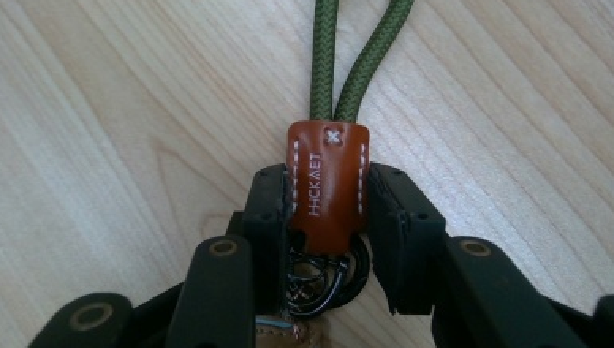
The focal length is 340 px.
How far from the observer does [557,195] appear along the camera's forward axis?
111mm

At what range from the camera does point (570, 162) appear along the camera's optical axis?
0.111 m

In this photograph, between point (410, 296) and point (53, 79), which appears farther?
point (53, 79)

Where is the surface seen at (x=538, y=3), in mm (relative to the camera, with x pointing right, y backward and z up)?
(76, -114, 56)

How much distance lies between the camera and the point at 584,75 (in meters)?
0.112

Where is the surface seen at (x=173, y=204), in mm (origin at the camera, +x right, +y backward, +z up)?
(-45, -114, -10)

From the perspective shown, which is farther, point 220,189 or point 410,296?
point 220,189

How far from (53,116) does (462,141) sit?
140 millimetres

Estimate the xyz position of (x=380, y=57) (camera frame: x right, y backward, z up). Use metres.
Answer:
(0.023, -0.109, 0.037)

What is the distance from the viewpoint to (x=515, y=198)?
111mm

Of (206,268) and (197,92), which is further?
(197,92)

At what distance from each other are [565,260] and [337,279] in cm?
7.7

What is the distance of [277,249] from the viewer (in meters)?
0.075

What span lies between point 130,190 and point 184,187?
0.061 ft

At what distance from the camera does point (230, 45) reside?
11.6 cm

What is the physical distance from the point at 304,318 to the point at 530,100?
0.100 meters

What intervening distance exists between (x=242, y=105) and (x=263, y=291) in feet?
0.208

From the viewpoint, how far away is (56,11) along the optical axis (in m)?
0.118

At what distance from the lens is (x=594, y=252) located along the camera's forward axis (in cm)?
11.0

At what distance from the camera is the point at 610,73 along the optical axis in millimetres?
112

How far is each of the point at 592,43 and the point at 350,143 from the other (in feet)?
0.302
